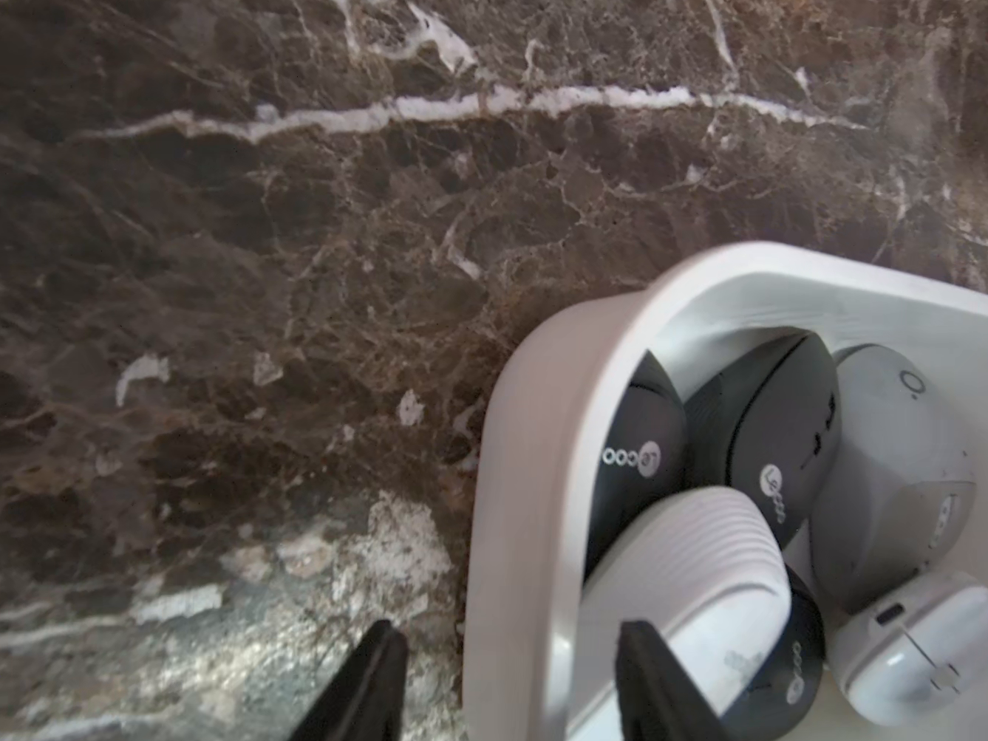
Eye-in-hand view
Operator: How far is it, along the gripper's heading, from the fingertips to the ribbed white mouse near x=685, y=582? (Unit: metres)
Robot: 0.018 metres
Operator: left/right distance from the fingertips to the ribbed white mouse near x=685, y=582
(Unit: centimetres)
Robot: Right 3.9 centimetres
